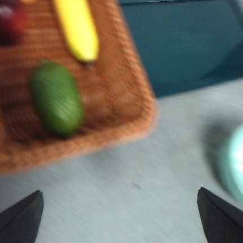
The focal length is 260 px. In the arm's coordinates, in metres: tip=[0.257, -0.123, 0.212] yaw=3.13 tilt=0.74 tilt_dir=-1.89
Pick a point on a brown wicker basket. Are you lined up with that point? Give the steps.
Brown wicker basket: pixel (60, 151)
Where the gripper would land, going straight down: (79, 214)
Error right in the picture ≈ -0.029 m
Error up in the picture ≈ 0.056 m
Picture right, in the arm's axes = (cos(yaw), sin(yaw)) = (cos(3.13), sin(3.13)) = (-1.000, 0.012)
Picture up, in the arm's axes = (-sin(yaw), cos(yaw)) = (-0.012, -1.000)
Move = error right × picture right + error up × picture up = -0.029 × (-1.000, 0.012) + 0.056 × (-0.012, -1.000) = (0.028, -0.056) m
Goal = tip + move = (0.257, -0.123) + (0.028, -0.056) = (0.285, -0.179) m
Length of the move = √(0.028² + (-0.056)²) = 0.063 m
Lined up (within 0.02 m)? 0.063 ≥ 0.02, so no
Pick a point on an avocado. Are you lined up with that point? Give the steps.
Avocado: pixel (55, 98)
Where the gripper would land, going straight down: (79, 214)
Error right in the picture ≈ -0.037 m
Error up in the picture ≈ 0.110 m
Picture right, in the arm's axes = (cos(yaw), sin(yaw)) = (cos(3.13), sin(3.13)) = (-1.000, 0.012)
Picture up, in the arm's axes = (-sin(yaw), cos(yaw)) = (-0.012, -1.000)
Move = error right × picture right + error up × picture up = -0.037 × (-1.000, 0.012) + 0.110 × (-0.012, -1.000) = (0.036, -0.110) m
Goal = tip + move = (0.257, -0.123) + (0.036, -0.110) = (0.293, -0.233) m
Length of the move = √(0.036² + (-0.110)²) = 0.116 m
Lined up (within 0.02 m)? 0.116 ≥ 0.02, so no
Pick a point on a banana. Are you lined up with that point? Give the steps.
Banana: pixel (76, 27)
Where the gripper would land, going straight down: (79, 214)
Error right in the picture ≈ -0.020 m
Error up in the picture ≈ 0.211 m
Picture right, in the arm's axes = (cos(yaw), sin(yaw)) = (cos(3.13), sin(3.13)) = (-1.000, 0.012)
Picture up, in the arm's axes = (-sin(yaw), cos(yaw)) = (-0.012, -1.000)
Move = error right × picture right + error up × picture up = -0.020 × (-1.000, 0.012) + 0.211 × (-0.012, -1.000) = (0.017, -0.211) m
Goal = tip + move = (0.257, -0.123) + (0.017, -0.211) = (0.274, -0.334) m
Length of the move = √(0.017² + (-0.211)²) = 0.212 m
Lined up (within 0.02 m)? 0.212 ≥ 0.02, so no
